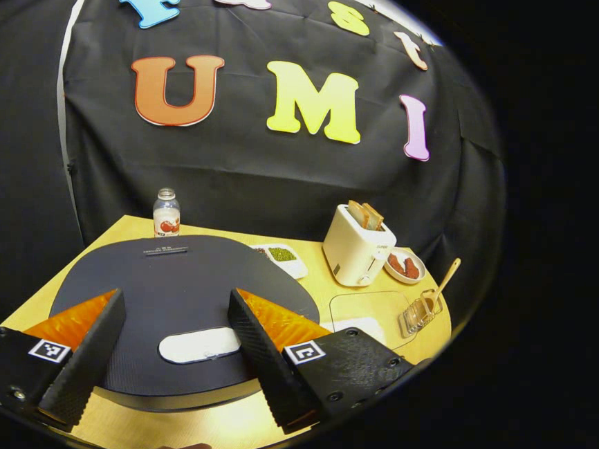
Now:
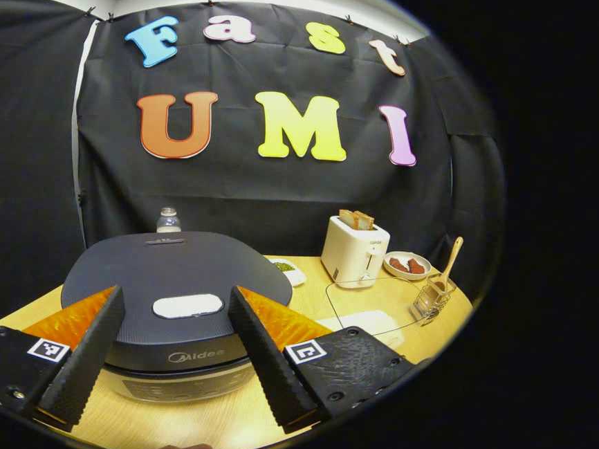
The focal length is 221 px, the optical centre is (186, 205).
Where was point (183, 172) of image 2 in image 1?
[182, 141]
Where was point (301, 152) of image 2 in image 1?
[313, 129]
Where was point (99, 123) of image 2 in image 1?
[89, 88]
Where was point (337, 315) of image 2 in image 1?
[333, 320]
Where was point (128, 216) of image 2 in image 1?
[121, 187]
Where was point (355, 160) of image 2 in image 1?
[369, 145]
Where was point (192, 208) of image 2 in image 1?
[191, 179]
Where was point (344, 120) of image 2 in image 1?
[362, 102]
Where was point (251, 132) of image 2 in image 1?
[260, 102]
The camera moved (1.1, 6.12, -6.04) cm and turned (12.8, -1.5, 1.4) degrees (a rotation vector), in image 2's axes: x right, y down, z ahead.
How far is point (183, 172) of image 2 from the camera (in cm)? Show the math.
Match in image 1: (182, 141)
Lens distortion: too large to triangulate
Estimated depth ≈ 75.3 cm
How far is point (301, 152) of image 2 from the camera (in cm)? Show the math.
Match in image 1: (313, 129)
Lens distortion: too large to triangulate
Estimated depth ≈ 66.4 cm
